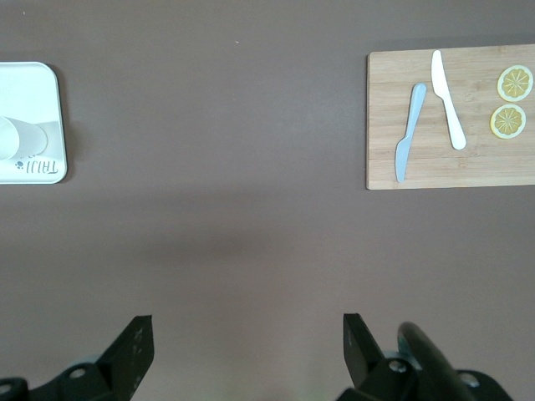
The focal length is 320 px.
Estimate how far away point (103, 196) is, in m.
0.624
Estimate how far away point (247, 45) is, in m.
0.568
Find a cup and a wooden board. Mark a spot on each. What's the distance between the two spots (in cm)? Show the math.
Cup: at (17, 139), depth ≈ 54.2 cm
Wooden board: at (435, 150), depth ≈ 57.2 cm
Offset in the image plane ≈ 72.2 cm
Depth offset = 57.2 - 54.2 = 3.0 cm
Total distance = √(offset in the image plane² + depth offset²) = √(72.2² + 3.0²) = 72.3 cm
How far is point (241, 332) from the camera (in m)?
0.659
